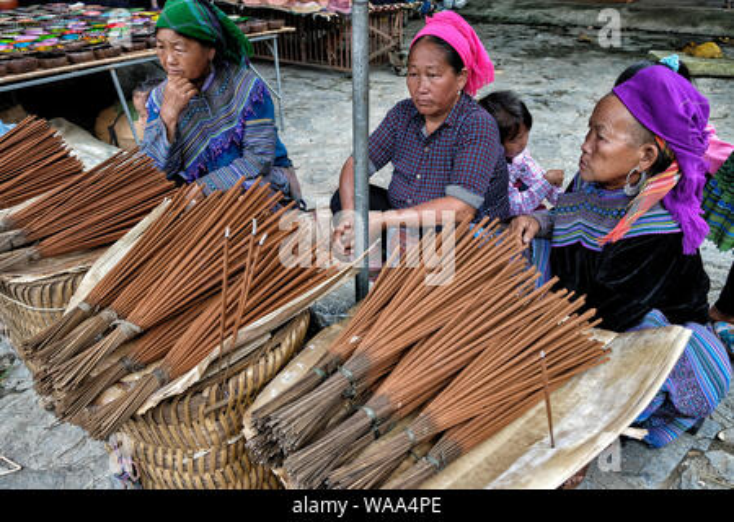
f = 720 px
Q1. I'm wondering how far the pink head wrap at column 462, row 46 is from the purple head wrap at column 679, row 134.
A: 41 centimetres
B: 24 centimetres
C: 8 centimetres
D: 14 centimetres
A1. A

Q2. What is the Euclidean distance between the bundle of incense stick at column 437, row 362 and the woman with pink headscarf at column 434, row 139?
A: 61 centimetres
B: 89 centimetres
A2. A

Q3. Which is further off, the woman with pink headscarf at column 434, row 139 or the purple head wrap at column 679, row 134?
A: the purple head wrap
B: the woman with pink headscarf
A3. B

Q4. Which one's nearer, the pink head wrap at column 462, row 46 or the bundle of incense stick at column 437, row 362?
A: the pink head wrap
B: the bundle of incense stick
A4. B

